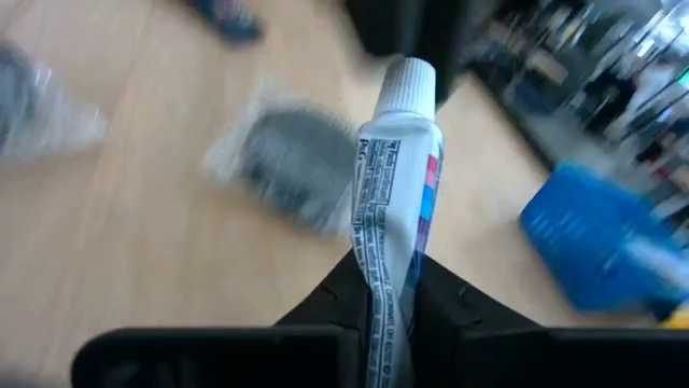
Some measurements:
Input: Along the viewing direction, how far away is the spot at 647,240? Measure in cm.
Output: That's 32.5 cm.
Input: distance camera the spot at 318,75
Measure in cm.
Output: The spot at 318,75 sits about 27.5 cm away.
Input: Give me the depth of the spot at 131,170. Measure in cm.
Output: Close to 13.5 cm.
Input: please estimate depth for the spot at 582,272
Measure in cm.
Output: I'd say 24.5 cm.
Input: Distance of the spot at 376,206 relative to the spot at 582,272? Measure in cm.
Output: Approximately 23.1 cm.
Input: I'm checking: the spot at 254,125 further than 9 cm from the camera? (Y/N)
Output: Y
